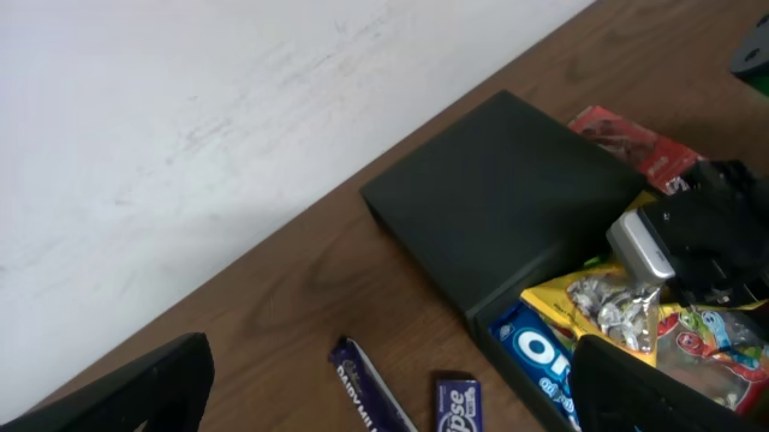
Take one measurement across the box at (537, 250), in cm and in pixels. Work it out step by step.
Physical span ≈ 19.9 cm
Endpoints: (461, 312), (637, 172)
Span in pixels = √((637 − 461)² + (312 − 172)²) = 225 px
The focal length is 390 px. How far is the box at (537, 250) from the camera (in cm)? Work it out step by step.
Depth = focal length × physical span ÷ span in pixels = 390 × 19.9 ÷ 225 = 34.5 cm
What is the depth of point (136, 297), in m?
0.486
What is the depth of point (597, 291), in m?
0.319
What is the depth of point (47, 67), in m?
0.317
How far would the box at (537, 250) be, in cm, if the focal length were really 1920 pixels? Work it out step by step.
Depth = focal length × physical span ÷ span in pixels = 1920 × 19.9 ÷ 225 = 169.8 cm
